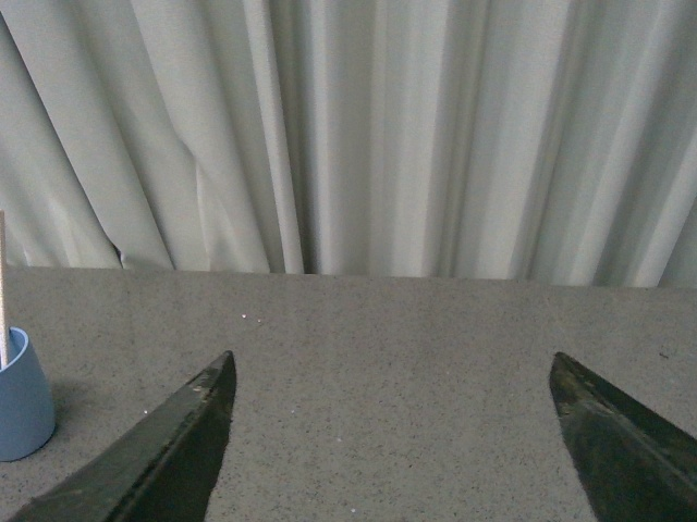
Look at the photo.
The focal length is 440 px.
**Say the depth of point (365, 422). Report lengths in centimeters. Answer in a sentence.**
It's roughly 42.7 centimetres from the lens.

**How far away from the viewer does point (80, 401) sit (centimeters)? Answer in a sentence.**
I'd say 45.1 centimetres.

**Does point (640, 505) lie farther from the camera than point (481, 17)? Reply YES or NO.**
NO

